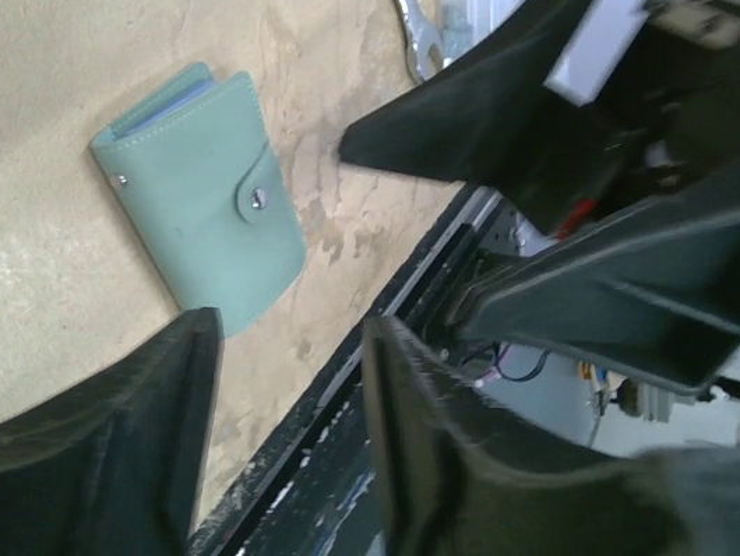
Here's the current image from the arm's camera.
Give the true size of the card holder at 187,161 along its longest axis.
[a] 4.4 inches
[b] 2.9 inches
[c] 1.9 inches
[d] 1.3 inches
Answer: a
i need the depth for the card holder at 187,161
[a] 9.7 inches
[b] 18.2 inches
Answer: a
